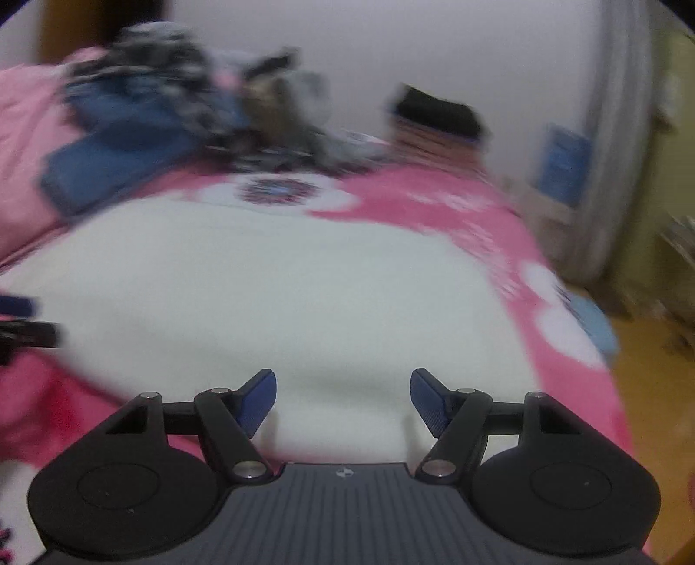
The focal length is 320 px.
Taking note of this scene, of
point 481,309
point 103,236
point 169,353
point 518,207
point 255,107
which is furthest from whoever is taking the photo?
point 518,207

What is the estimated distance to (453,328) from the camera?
0.225 meters

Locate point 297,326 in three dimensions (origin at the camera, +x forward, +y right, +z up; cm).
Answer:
(22.0, -3.2, -2.0)

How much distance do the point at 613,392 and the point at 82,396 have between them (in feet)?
1.444

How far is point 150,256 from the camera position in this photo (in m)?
0.271

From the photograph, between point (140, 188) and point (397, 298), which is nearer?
point (397, 298)

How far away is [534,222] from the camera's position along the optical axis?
148.4cm

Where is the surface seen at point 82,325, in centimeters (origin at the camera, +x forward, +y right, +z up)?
(19.0, -20.3, -2.1)

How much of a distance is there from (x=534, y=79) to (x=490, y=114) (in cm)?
34.8

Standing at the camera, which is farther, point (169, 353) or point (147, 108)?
point (147, 108)

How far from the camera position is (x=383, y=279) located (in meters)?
0.280

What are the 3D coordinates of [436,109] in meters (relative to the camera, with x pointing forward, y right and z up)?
(0.658, 0.220, 0.449)

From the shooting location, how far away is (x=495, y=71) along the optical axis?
4.046 ft

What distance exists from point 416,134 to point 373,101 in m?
1.042

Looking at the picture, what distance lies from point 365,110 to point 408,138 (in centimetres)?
104.1

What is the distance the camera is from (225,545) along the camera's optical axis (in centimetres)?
3.5

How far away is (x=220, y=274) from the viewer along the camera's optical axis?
0.869 feet

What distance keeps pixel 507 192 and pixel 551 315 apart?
162.7 cm

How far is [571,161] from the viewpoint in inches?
49.04

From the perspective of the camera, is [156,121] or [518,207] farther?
[518,207]

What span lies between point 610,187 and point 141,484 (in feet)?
5.797

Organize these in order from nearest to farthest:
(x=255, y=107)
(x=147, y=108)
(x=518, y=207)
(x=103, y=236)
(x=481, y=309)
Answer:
(x=481, y=309) → (x=103, y=236) → (x=147, y=108) → (x=255, y=107) → (x=518, y=207)

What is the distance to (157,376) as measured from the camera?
177mm
